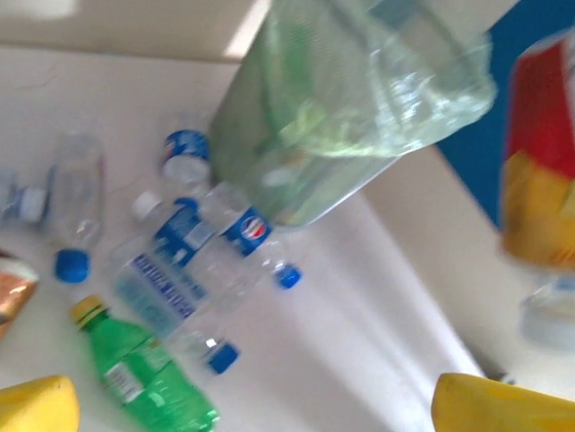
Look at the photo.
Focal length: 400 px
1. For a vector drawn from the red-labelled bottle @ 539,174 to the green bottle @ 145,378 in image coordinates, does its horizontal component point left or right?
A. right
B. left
B
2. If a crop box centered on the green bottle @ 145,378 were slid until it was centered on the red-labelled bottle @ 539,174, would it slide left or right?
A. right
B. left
A
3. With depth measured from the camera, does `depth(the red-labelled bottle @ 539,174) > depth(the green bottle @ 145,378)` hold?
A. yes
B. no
B
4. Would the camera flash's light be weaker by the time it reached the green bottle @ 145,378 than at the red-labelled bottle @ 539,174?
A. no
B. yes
B
